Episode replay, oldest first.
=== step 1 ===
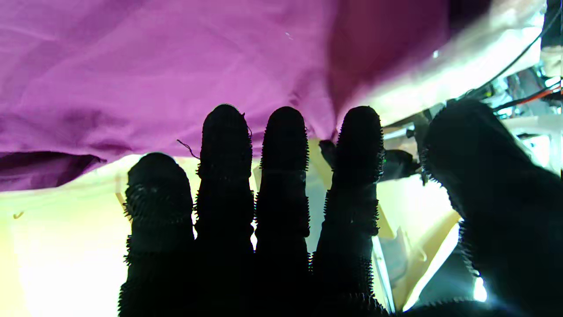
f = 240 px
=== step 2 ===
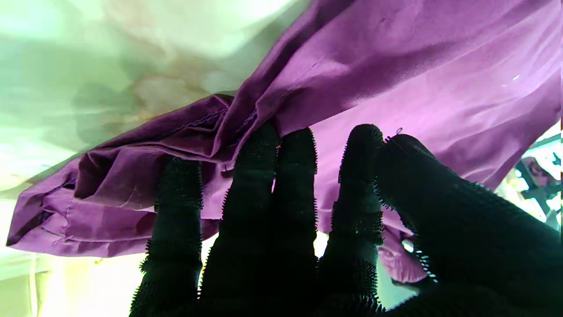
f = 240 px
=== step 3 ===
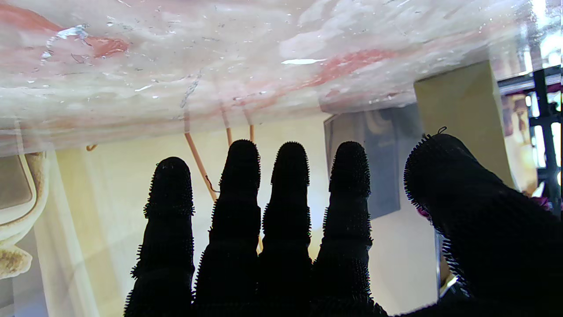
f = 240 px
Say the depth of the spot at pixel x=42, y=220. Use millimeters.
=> 402 mm
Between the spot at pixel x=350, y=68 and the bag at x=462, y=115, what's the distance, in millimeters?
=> 276 mm
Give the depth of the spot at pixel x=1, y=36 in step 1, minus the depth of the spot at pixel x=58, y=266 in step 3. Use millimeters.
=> -293 mm
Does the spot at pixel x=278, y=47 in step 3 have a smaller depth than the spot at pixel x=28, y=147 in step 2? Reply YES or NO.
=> NO
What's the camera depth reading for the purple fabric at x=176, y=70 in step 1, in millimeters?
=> 175 mm
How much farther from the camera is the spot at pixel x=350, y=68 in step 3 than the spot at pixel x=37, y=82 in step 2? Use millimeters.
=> 191 mm
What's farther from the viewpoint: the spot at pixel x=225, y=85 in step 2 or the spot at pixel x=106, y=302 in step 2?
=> the spot at pixel x=106, y=302 in step 2
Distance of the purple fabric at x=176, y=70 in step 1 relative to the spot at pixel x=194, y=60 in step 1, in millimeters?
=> 15 mm
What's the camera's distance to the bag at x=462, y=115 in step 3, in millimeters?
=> 404 mm
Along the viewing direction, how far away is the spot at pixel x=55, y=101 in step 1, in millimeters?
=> 159 mm
